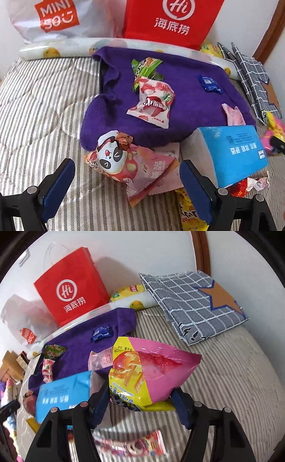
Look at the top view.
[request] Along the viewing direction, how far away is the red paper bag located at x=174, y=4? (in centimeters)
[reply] approximately 27.5 centimeters
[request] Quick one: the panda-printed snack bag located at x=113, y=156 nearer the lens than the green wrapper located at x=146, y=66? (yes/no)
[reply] yes
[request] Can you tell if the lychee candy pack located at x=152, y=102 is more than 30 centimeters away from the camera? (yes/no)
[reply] no
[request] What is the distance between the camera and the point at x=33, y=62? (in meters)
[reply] approximately 0.256 meters
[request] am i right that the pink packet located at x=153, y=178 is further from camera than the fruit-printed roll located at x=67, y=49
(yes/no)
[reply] no
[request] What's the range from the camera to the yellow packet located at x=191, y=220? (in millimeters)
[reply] approximately 130 millimeters
